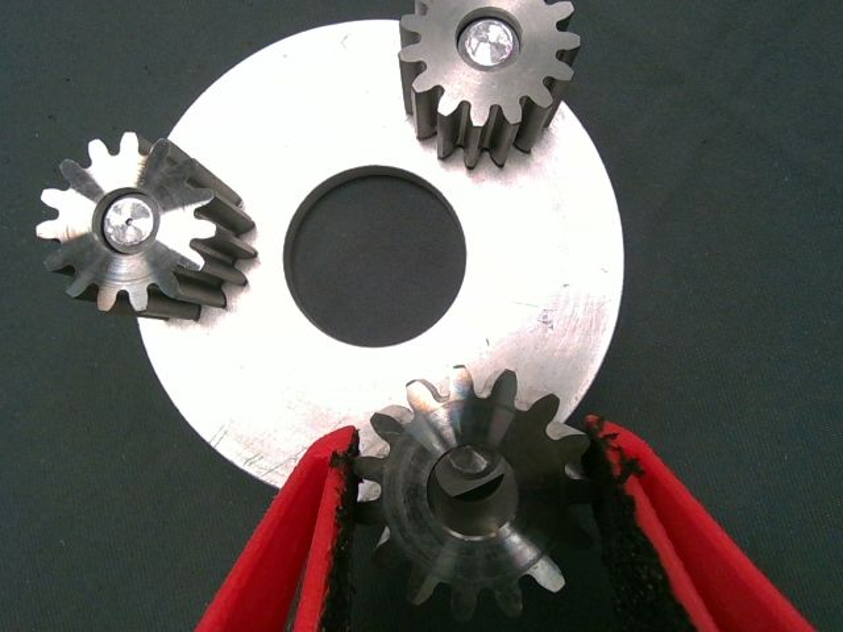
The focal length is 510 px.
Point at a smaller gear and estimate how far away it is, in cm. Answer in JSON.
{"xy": [148, 229], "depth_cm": 11.9}
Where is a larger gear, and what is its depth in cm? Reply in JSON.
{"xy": [488, 73], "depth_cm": 11.9}
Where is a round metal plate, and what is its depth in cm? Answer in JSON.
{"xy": [308, 111], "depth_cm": 14.6}
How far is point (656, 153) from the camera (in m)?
0.151
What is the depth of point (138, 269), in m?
0.117
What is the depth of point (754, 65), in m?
0.153
